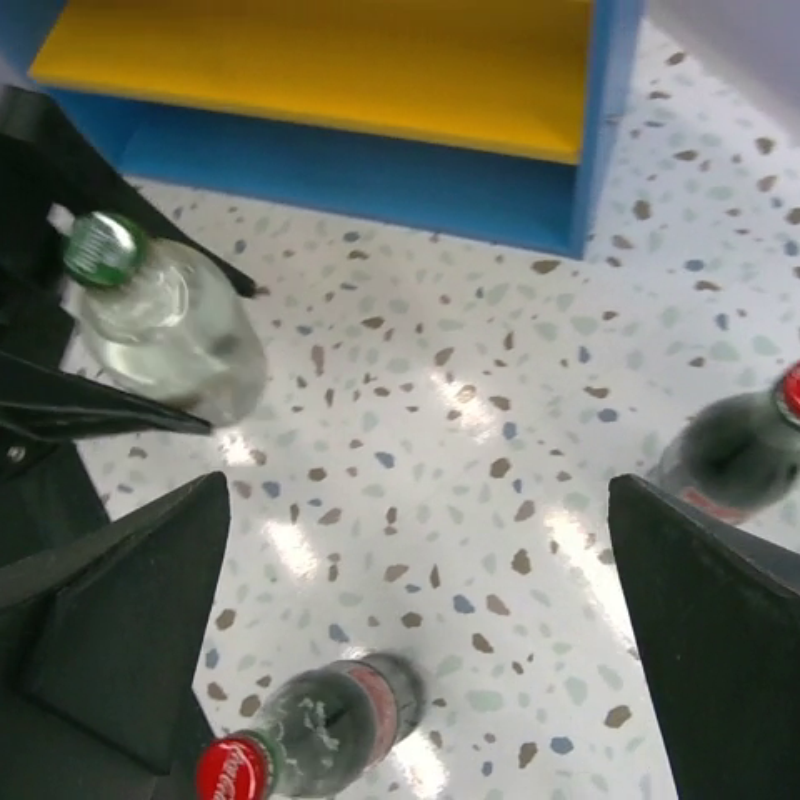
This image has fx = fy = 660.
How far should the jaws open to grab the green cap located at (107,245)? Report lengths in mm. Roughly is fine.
24 mm
